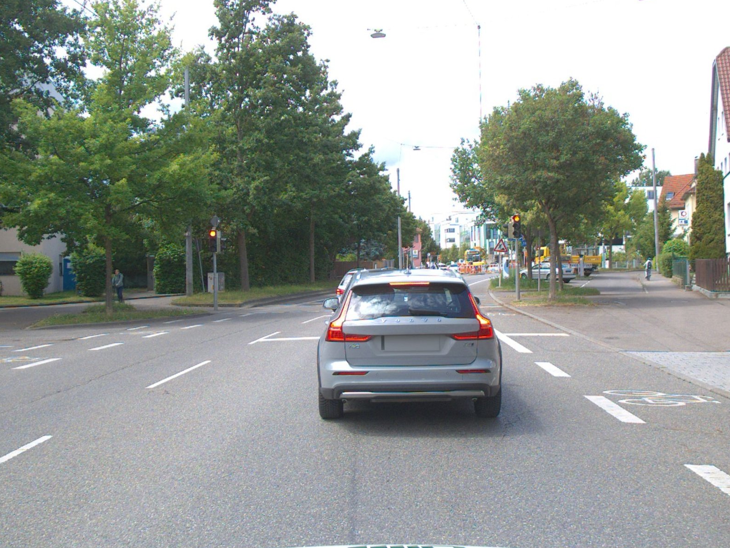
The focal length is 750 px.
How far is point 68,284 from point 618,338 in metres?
37.3

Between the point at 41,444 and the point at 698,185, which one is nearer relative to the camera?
the point at 41,444

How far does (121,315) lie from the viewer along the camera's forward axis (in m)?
26.4

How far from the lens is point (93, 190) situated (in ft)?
86.1

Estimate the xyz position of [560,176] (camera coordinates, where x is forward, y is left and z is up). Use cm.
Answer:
(2370, -623, 297)

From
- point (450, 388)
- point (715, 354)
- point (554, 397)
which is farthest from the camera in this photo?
point (715, 354)

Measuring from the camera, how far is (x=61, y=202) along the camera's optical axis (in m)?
23.6

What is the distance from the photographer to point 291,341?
1646cm

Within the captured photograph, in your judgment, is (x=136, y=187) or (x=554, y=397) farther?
(x=136, y=187)

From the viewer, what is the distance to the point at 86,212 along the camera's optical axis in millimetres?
24146

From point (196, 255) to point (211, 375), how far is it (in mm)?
34854

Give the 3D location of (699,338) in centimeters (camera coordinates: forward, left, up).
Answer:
(1491, -671, -124)

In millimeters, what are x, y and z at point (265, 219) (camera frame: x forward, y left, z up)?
(44059, 5904, 3052)

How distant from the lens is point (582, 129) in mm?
23976

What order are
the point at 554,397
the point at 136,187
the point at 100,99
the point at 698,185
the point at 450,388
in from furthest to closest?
1. the point at 698,185
2. the point at 136,187
3. the point at 100,99
4. the point at 554,397
5. the point at 450,388

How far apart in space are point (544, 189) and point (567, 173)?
942 millimetres

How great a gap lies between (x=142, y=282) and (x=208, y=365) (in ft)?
146

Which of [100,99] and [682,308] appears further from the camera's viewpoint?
[100,99]

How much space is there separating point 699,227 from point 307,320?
90.0ft

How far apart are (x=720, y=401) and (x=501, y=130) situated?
60.0 feet

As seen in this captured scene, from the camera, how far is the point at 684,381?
33.3ft

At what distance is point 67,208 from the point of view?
2376 centimetres

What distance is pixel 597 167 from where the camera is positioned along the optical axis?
936 inches
